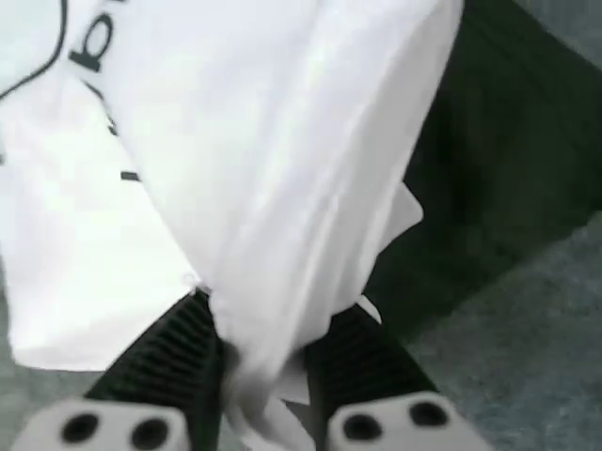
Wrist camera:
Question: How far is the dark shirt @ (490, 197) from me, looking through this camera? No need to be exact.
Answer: 170 mm.

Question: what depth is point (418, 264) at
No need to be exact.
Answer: 179 mm.

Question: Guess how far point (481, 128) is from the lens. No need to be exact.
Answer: 163 mm.

